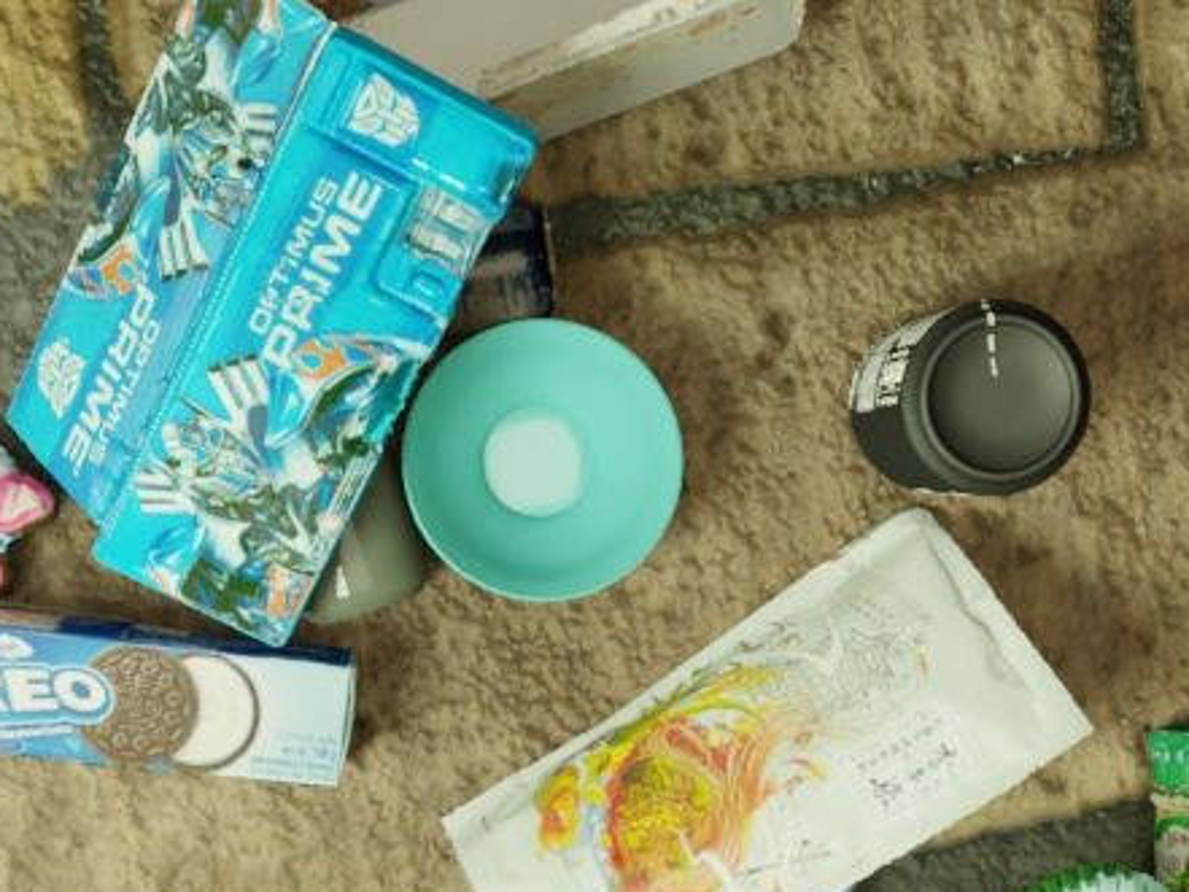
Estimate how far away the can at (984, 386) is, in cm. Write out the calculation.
Edges: (850, 398), (1090, 398)
Actual span ≈ 10.4 cm
Apparent span = 1090 - 850 = 240 px
Focal length ≈ 2470 px
Distance from the camera = focal length × actual span / apparent span = 2470 × 10.4 / 240 = 107.0 cm
